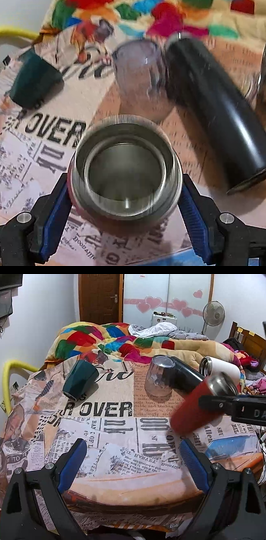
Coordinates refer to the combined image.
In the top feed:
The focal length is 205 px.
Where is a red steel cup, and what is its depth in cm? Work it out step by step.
Pixel: (126, 170)
Opposite edges: (72, 158), (183, 182)
Size in pixels = sqrt((183 - 72)**2 + (182 - 158)**2) = 114 px
Real size ~ 5.5 cm
Distance from the camera = focal length * real size / size in pixels = 205 * 5.5 / 114 = 9.9 cm
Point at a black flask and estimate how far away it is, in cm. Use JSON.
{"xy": [221, 113], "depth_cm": 17.4}
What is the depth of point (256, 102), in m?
0.229
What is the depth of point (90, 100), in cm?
31.3
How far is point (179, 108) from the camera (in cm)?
25.8
